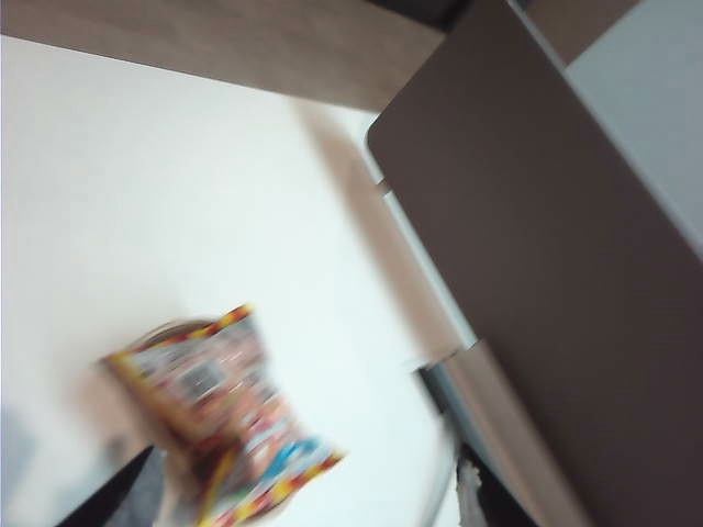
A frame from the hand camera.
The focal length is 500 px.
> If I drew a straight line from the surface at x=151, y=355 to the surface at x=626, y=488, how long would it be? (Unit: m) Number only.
0.574
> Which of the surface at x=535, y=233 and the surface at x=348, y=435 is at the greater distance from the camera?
surface at x=535, y=233
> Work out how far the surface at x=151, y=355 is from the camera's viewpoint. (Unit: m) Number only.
0.401
